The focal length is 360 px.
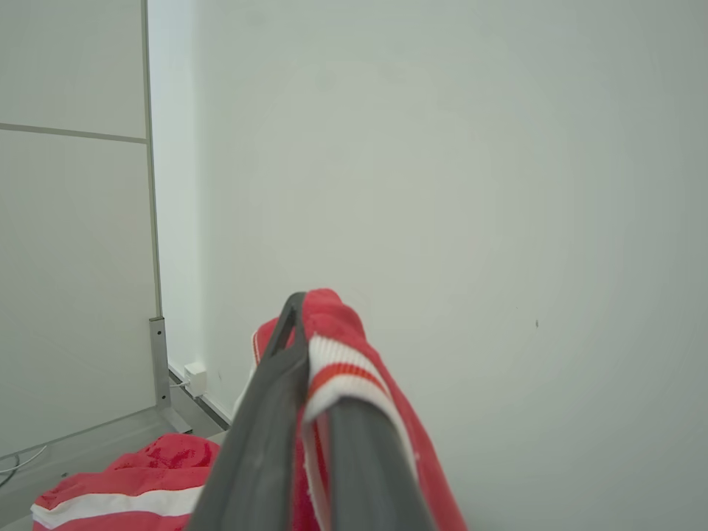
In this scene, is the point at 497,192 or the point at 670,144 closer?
the point at 670,144

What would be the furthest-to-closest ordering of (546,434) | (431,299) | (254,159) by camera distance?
(254,159), (431,299), (546,434)

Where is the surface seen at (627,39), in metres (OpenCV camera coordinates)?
(0.289, -0.238, 0.402)

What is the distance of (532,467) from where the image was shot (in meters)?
0.504

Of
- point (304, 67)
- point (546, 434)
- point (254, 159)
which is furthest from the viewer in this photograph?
point (254, 159)

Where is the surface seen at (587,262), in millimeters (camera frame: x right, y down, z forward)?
(282, -3, 452)

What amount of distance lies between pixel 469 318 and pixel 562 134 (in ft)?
0.882

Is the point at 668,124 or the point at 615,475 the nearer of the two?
the point at 668,124

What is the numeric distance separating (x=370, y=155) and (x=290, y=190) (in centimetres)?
21.4

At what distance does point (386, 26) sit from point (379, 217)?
287 mm

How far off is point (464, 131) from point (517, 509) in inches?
21.82

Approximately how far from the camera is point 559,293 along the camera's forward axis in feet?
1.557

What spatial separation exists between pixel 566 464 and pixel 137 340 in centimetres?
75.0

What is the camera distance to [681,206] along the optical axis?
38.7 cm

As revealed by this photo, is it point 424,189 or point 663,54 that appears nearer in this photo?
point 663,54

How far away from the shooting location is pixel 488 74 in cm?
48.2

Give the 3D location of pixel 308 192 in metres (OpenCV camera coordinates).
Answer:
(-0.091, -0.144, 0.724)

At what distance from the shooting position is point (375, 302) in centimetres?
67.2

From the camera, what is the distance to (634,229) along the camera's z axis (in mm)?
417

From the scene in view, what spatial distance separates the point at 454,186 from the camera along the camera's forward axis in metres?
0.536

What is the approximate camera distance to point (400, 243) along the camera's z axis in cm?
60.2

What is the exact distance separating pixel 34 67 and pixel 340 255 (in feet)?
1.868

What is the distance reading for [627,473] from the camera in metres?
0.428
